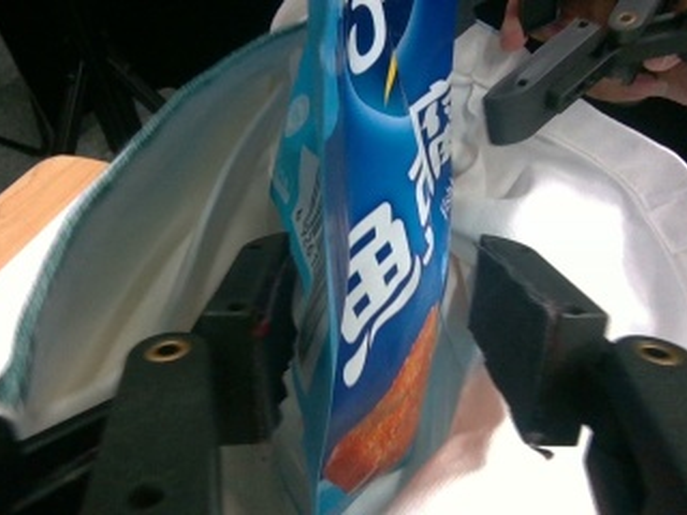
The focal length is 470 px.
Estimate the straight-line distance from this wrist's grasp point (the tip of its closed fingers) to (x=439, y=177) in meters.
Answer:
0.039

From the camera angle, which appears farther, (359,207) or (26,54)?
(26,54)

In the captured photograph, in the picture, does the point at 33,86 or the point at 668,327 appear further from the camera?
the point at 33,86

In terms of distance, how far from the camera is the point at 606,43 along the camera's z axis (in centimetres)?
15.8

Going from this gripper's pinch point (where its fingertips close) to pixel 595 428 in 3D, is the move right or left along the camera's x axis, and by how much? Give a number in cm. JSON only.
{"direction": "right", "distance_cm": 3.0}

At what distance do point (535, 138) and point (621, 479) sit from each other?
0.705 ft

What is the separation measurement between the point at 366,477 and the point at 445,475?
28 mm

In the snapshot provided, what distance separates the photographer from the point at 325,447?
10.8cm

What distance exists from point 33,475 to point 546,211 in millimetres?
235

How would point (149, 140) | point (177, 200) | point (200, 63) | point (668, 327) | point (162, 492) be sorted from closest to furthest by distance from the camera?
point (162, 492) < point (149, 140) < point (177, 200) < point (668, 327) < point (200, 63)

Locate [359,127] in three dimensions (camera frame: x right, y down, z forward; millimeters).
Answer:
(3, -24, 85)

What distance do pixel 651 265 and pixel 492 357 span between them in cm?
17.6

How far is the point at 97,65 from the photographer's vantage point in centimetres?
119.1

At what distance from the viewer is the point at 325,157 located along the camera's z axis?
77mm

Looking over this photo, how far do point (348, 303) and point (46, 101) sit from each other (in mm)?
1432

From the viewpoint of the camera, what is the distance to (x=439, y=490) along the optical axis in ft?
0.519

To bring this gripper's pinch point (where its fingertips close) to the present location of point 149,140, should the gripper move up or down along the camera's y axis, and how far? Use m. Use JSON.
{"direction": "up", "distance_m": 0.036}

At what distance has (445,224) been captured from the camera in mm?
145

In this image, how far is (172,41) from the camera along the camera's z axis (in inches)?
51.59

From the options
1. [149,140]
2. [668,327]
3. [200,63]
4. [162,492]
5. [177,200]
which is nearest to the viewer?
[162,492]

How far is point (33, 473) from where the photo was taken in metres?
0.060

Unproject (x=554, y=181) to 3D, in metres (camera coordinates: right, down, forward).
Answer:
(0.111, -0.040, 0.244)

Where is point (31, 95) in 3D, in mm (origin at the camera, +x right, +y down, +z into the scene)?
(-824, -428, 1217)

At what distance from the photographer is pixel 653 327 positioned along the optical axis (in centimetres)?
21.7

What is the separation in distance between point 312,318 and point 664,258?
0.202 metres

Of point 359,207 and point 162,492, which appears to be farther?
point 359,207

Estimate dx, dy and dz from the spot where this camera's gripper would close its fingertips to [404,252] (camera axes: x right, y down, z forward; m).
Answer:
(0.008, -0.009, 0.014)
